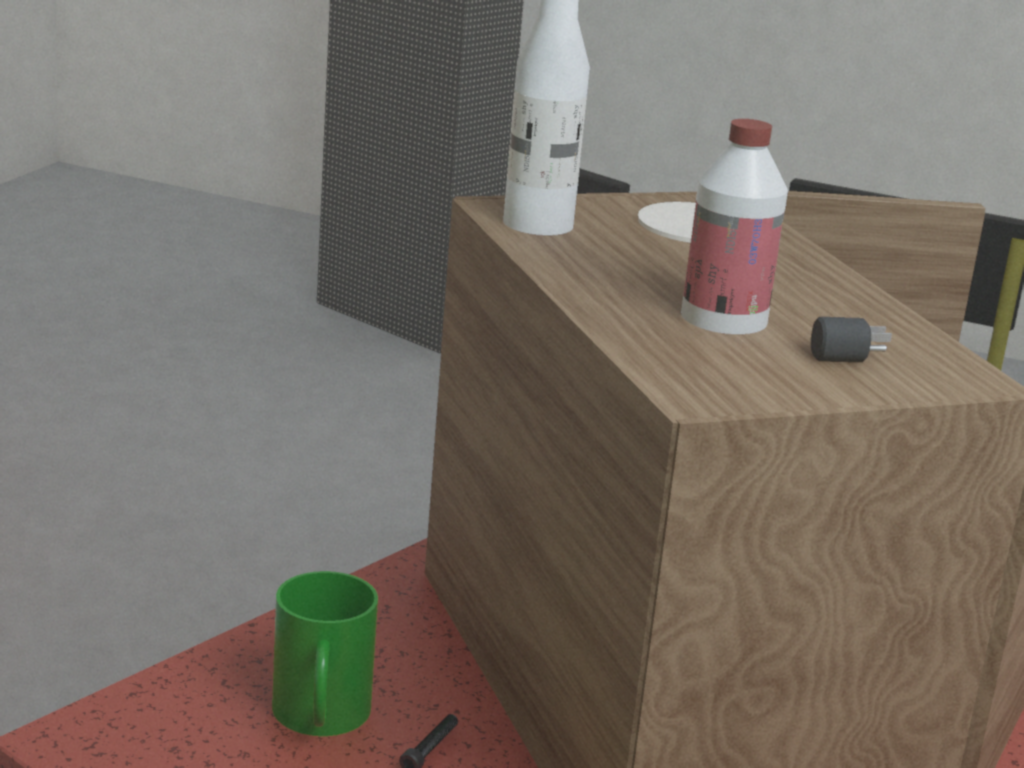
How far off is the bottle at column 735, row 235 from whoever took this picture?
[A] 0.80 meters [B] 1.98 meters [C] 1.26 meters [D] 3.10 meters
C
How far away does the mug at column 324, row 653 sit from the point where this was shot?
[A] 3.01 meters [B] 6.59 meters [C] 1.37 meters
C
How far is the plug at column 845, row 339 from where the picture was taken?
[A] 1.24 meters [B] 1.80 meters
A
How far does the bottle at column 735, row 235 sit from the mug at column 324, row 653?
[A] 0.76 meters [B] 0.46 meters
B
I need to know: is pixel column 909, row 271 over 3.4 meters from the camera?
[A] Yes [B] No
B
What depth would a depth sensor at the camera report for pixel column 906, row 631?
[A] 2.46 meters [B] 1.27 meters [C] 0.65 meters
B
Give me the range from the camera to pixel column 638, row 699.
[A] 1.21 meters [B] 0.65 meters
A
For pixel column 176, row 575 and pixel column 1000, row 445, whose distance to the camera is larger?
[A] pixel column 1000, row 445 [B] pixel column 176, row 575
B
